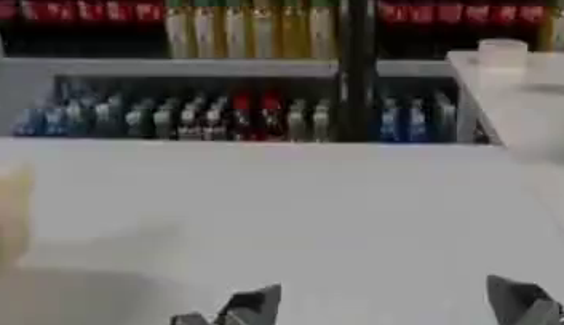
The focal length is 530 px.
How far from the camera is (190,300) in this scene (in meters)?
0.39

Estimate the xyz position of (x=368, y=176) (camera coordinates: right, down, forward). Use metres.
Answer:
(0.094, 0.015, 0.564)

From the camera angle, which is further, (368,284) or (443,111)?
(443,111)

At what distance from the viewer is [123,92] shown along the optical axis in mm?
1676

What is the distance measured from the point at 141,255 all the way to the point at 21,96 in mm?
1380

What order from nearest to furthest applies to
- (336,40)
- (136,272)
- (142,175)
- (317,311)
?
(317,311), (136,272), (142,175), (336,40)

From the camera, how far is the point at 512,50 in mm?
1014

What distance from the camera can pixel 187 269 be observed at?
1.390 ft

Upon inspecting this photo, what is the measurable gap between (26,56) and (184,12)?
16.32 inches

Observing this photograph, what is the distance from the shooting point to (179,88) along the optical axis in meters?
1.68

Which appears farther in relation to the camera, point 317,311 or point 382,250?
point 382,250

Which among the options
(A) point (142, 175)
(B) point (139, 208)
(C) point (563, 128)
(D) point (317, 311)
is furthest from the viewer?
(C) point (563, 128)

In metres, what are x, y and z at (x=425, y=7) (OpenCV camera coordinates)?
(0.363, -0.391, 1.306)

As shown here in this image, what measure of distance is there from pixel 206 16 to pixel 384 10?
444 millimetres

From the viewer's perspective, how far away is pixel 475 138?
1.21 m

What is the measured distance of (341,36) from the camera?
127.5cm

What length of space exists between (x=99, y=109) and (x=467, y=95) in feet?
3.29

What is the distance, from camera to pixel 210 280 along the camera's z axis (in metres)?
0.41

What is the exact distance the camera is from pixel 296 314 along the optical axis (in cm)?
36.3

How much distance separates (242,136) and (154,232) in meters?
0.99

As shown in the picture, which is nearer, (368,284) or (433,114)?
(368,284)

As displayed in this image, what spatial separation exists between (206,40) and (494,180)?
1010 mm

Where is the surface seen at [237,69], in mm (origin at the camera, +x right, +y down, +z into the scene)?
(-107, -234, 1392)
